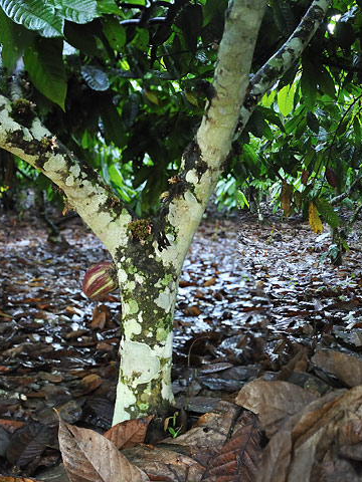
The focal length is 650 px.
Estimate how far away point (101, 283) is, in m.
1.540
